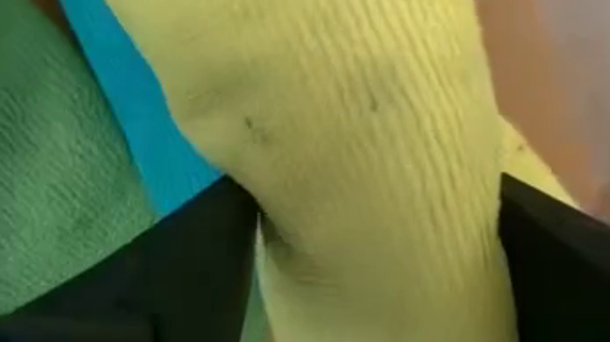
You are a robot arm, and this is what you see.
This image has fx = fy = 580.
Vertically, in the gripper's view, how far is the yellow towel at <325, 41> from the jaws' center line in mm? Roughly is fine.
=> 34 mm up.
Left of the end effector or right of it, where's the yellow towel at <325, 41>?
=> Left.
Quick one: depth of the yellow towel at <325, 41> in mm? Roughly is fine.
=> 82 mm.
